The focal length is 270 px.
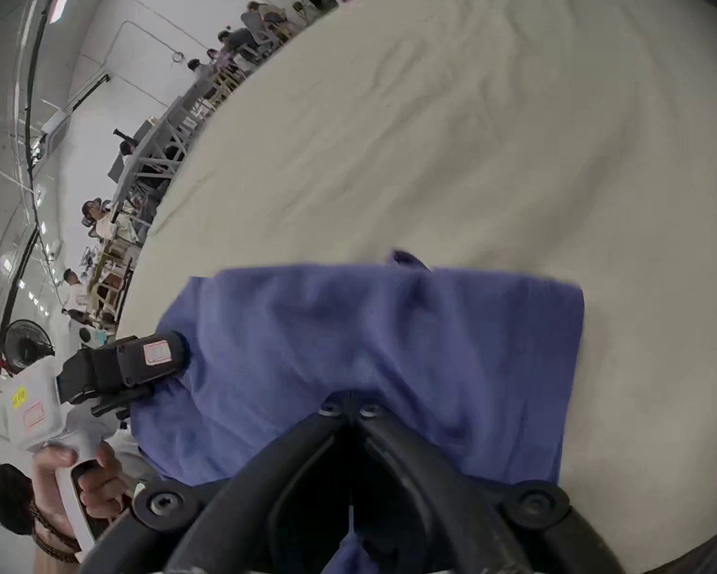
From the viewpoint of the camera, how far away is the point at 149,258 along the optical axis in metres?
0.669

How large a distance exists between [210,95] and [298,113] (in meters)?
5.118

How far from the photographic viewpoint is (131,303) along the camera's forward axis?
693 mm

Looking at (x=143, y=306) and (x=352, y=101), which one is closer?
(x=352, y=101)

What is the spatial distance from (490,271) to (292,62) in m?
0.795

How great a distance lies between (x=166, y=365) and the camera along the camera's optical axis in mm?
209

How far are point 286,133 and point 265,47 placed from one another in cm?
459.2

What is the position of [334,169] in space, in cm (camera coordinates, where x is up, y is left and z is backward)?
(10.8, 2.1, -23.0)

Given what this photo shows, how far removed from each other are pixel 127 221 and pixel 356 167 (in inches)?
112.41

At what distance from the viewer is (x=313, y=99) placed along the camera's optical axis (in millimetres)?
333

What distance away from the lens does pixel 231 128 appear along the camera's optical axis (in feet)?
1.975

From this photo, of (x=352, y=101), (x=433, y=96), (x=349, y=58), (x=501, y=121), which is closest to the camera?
(x=501, y=121)

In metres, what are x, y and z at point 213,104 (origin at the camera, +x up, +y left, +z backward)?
(3.390, 2.696, -3.727)

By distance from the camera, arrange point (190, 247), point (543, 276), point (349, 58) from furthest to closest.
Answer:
point (190, 247) > point (349, 58) > point (543, 276)

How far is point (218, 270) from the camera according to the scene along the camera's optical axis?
306mm

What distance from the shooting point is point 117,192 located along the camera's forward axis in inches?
37.32

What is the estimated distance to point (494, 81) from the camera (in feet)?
0.511

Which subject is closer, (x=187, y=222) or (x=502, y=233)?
(x=502, y=233)

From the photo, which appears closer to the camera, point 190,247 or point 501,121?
point 501,121

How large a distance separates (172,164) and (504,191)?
1576 mm

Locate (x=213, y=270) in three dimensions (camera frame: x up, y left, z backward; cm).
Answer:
(2.1, 18.8, -31.5)

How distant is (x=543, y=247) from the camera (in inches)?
4.39

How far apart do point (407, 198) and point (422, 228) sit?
0.028 metres
